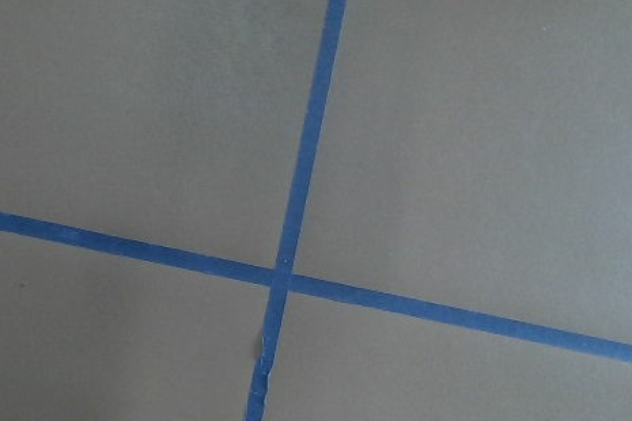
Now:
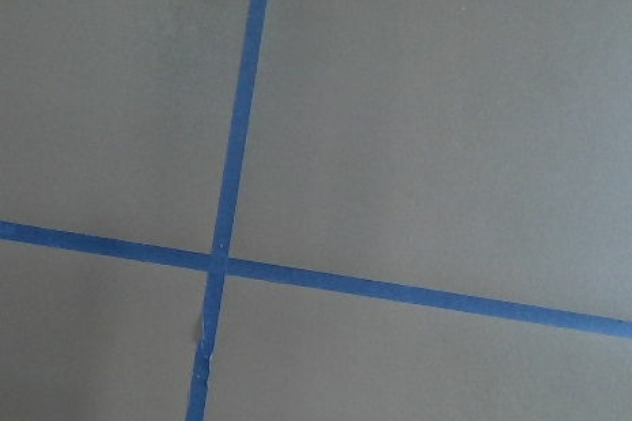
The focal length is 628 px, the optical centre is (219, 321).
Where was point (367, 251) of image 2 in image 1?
[433, 274]
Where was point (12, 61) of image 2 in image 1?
[83, 63]
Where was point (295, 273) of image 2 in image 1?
[359, 293]
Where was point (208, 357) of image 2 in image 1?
[266, 374]
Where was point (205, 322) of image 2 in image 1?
[266, 338]
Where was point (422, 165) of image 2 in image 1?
[493, 188]
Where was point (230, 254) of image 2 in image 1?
[294, 270]
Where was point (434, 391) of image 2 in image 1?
[494, 420]
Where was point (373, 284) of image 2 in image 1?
[437, 308]
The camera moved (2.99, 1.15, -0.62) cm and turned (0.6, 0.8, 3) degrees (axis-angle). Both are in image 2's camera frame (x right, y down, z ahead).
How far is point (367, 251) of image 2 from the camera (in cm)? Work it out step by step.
In image 1: (433, 274)
Lens distortion: small
With the camera's turn undone = (433, 274) rotated by (-0.6, -0.8, -3) degrees = (421, 270)
Disparity in x = 421 - 367 = 54 px
Pixels from centre = 421 - 219 = 202 px
Depth = (focal length * move right - pixels from centre * move ahead) / disparity = (628 * 2.99 - 202 * (-0.62)) / 54 = (1877.72 - (-125.24)) / 54 = 2002.96 / 54 = 37.1 cm
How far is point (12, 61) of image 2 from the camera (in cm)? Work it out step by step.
In image 1: (83, 63)
Lens distortion: small
With the camera's turn undone = (83, 63) rotated by (-0.6, -0.8, -3) degrees = (61, 78)
Disparity in x = 61 - 12 = 49 px
Pixels from centre = 61 - 219 = -158 px
Depth = (focal length * move right - pixels from centre * move ahead) / disparity = (628 * 2.99 - (-158) * (-0.62)) / 49 = (1877.72 - 97.96) / 49 = 1779.76 / 49 = 36.3 cm
